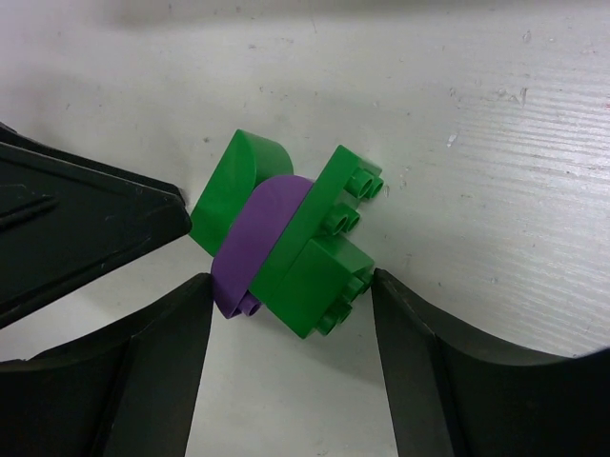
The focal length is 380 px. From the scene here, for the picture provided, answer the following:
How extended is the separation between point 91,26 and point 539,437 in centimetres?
27.1

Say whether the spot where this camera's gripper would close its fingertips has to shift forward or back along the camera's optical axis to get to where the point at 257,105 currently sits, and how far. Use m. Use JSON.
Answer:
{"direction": "forward", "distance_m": 0.024}

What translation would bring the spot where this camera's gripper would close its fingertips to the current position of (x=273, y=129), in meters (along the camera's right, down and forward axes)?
(-0.010, -0.065, 0.021)

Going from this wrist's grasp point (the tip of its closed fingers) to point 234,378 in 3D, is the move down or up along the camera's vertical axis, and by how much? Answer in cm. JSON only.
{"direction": "down", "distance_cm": 5.3}

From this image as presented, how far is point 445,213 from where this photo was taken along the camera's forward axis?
0.141 m

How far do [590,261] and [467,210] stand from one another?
4.2 cm

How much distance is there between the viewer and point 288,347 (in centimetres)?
17.1

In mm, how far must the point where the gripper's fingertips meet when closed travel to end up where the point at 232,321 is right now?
52

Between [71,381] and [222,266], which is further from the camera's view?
[222,266]

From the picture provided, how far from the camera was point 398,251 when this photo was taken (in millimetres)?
149

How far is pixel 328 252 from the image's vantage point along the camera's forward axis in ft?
0.423

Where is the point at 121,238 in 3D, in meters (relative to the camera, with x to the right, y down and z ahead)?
(-0.054, 0.002, 0.108)

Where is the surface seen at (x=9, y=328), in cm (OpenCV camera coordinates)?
(-21.0, 6.9, 26.3)

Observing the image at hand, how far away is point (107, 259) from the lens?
0.352 feet

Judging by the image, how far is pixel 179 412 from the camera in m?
0.108

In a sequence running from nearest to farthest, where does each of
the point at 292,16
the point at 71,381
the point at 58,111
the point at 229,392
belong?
the point at 71,381
the point at 292,16
the point at 229,392
the point at 58,111

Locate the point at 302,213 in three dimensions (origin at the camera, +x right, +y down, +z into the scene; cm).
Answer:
(-0.1, -0.6, 13.1)

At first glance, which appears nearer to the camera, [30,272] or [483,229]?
[30,272]

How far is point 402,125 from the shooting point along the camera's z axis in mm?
146

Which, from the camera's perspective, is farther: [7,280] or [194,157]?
[194,157]

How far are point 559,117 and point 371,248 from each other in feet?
0.261

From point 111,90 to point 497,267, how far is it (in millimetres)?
216

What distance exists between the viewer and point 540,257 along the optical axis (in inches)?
5.08

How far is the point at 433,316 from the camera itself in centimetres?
9.5

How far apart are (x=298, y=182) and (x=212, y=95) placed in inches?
3.28

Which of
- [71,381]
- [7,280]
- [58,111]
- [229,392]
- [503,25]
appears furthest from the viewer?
[58,111]

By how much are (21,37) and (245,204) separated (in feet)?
0.742
